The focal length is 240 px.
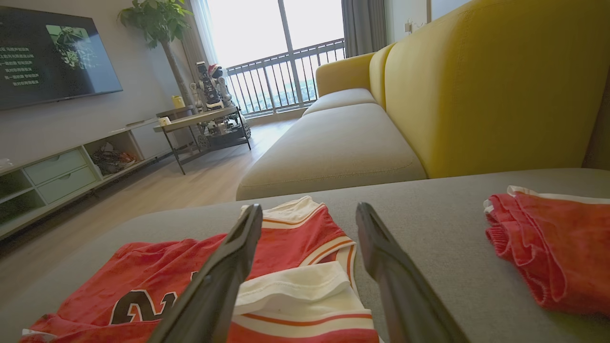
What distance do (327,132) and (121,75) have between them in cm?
277.0

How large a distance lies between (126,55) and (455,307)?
355.1 centimetres

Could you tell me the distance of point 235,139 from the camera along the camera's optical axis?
2.807 metres

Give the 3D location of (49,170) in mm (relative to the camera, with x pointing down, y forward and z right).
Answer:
(-8, 1637, -1857)

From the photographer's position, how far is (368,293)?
236 millimetres

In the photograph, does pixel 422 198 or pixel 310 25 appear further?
pixel 310 25

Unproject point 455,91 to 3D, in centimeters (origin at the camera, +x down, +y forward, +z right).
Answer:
(-16.8, 49.2, 31.6)

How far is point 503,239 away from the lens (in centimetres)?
23.5

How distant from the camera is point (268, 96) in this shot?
369.5 cm

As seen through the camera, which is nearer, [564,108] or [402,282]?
[402,282]

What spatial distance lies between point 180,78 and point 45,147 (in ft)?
5.513

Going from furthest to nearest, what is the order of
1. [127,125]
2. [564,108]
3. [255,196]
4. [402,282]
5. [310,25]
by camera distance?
[310,25] → [127,125] → [255,196] → [564,108] → [402,282]

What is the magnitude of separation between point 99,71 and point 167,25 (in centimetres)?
95.0

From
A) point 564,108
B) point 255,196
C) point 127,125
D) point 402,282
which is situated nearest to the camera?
point 402,282

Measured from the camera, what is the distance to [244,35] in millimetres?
3437

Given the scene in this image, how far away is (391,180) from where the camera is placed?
63.3 cm

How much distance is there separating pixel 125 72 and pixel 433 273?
3.404 m

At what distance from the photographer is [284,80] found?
11.682ft

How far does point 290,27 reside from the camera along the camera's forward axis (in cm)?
328.7

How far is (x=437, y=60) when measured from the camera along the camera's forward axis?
51.9 centimetres

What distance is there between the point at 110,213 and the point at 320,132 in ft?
5.557

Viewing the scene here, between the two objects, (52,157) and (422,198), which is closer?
(422,198)

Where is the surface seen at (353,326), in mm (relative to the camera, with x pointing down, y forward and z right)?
(123, 186, 39)
